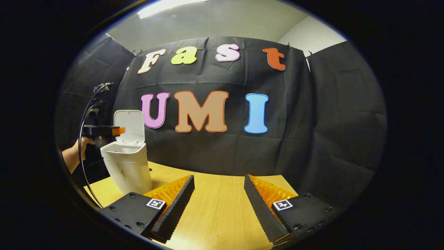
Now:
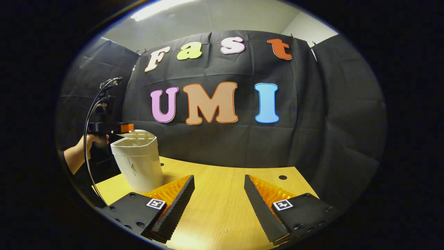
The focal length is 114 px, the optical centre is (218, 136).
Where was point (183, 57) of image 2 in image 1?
[177, 62]
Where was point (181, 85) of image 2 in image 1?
[172, 91]
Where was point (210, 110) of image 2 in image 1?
[200, 118]
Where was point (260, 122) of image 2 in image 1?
[249, 132]
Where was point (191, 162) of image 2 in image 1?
[179, 169]
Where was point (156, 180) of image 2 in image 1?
[145, 185]
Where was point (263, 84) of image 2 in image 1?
[254, 95]
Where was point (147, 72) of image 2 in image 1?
[140, 74]
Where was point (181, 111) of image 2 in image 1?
[171, 118]
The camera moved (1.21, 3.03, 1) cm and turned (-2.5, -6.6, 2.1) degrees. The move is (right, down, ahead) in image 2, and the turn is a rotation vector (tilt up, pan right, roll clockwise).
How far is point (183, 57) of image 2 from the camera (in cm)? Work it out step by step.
In image 1: (177, 62)
Lens distortion: too large to triangulate
Estimated depth ≈ 67.4 cm
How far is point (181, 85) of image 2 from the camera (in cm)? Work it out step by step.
In image 1: (172, 91)
Lens distortion: too large to triangulate
Estimated depth ≈ 71.7 cm
